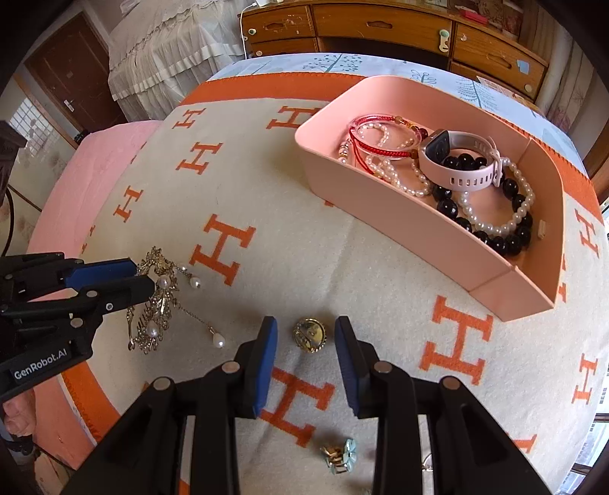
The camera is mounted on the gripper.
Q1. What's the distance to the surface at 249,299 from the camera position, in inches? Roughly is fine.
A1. 6

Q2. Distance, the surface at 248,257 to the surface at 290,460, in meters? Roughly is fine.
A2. 0.14

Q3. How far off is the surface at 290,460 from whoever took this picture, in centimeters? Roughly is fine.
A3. 10

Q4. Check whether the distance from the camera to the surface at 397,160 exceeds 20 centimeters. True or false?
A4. false

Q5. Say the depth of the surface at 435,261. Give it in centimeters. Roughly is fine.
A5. 12

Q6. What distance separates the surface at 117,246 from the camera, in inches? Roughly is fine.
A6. 8

